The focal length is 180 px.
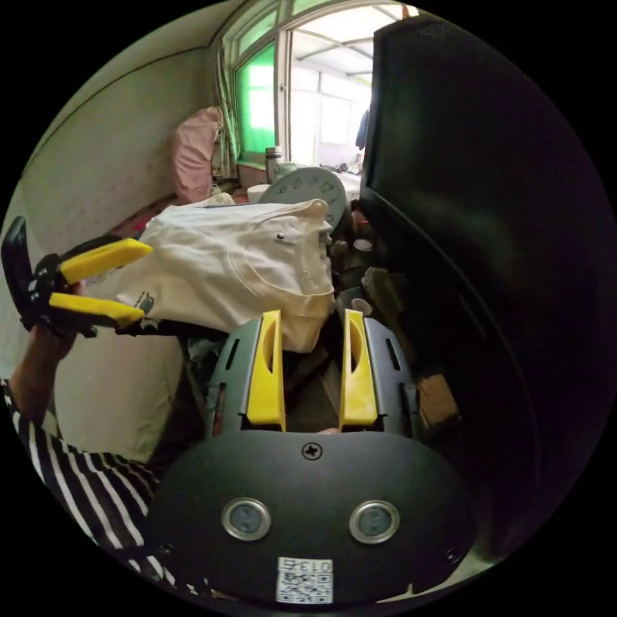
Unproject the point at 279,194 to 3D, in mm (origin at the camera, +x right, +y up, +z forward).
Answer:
(-117, 465, 614)

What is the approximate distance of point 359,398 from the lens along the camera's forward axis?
6.5 centimetres

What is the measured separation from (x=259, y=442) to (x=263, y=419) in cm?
1.3

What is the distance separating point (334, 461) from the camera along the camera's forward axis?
1.63 inches

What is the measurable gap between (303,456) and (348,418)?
0.075 feet

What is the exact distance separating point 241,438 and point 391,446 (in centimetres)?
4.7

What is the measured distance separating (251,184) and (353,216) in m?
1.28

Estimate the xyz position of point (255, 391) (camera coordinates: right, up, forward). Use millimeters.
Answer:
(-22, -31, 68)

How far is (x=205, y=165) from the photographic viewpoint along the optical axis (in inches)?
46.61

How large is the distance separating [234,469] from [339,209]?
56.2 cm

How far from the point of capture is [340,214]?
46.7 cm

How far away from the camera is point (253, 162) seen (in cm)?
121.3

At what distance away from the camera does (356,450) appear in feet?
0.14

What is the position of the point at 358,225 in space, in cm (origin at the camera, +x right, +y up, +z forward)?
(15.8, 28.7, 53.7)

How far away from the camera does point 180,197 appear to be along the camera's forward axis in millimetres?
1218

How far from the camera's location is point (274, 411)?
61 mm

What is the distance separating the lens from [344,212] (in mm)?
463

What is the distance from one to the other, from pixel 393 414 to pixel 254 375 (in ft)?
0.19
